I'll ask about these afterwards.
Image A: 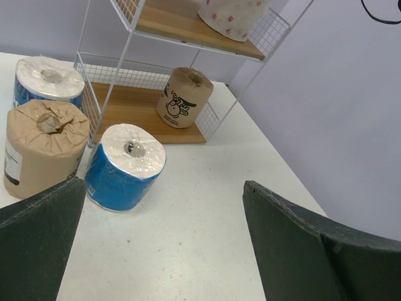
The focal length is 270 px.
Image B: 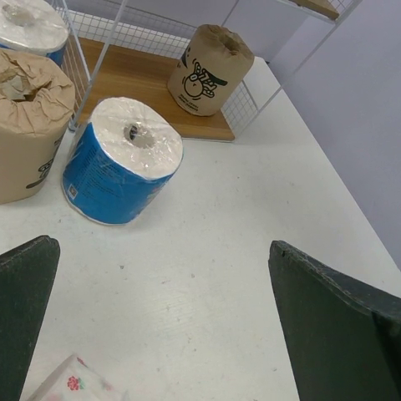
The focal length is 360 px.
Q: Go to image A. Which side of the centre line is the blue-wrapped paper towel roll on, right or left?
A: left
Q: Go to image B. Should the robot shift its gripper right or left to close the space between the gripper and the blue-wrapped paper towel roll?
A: left
